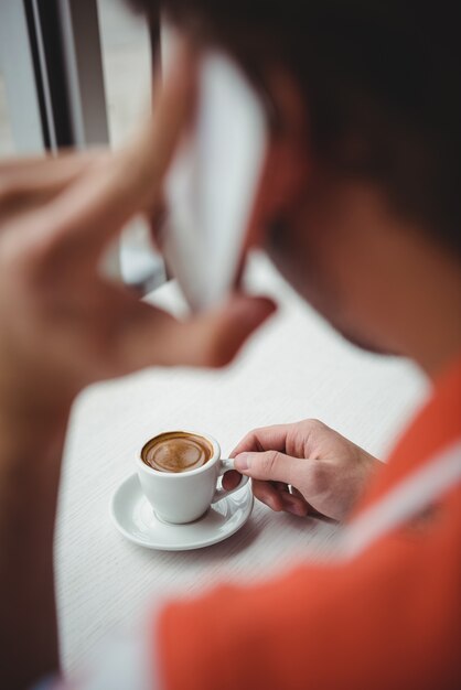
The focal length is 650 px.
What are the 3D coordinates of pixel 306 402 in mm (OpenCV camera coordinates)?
(103, 79, 888)

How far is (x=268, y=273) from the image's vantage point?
1.38 m

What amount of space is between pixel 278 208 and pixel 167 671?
215mm

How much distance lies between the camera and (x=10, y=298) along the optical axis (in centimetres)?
34

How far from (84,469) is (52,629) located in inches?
11.7

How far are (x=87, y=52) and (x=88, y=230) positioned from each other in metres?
0.90

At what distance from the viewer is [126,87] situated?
1456mm

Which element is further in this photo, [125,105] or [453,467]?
[125,105]

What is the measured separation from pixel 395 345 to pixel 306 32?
0.54 feet

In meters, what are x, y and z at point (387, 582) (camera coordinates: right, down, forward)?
(0.07, 0.10, 0.28)

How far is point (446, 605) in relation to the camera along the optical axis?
0.88ft

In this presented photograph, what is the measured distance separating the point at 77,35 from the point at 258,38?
35.7 inches

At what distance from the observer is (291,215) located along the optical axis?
32 centimetres

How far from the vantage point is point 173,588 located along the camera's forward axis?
0.59 m

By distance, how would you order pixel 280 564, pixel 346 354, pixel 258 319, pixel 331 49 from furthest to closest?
pixel 346 354 > pixel 280 564 > pixel 258 319 > pixel 331 49

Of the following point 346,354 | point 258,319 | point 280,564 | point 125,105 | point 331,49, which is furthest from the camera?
point 125,105

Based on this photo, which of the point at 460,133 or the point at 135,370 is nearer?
the point at 460,133

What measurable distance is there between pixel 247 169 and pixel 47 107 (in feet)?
3.14

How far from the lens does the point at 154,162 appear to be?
1.02ft

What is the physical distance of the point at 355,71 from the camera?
0.29 m

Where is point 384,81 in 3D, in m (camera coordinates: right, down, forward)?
(0.07, -0.12, 0.28)

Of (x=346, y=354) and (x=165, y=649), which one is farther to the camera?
(x=346, y=354)

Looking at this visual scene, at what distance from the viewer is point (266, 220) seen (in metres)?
0.32
